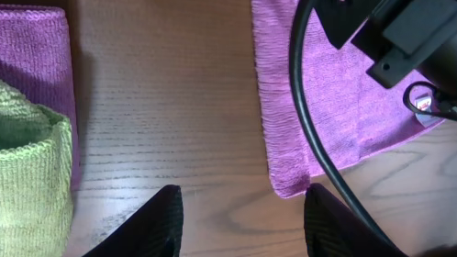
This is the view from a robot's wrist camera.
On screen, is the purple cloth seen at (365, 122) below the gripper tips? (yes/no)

no

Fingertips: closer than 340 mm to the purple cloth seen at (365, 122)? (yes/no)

yes

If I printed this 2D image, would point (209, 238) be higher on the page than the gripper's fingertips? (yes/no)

no

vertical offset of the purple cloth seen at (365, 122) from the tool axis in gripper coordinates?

down by 99 mm

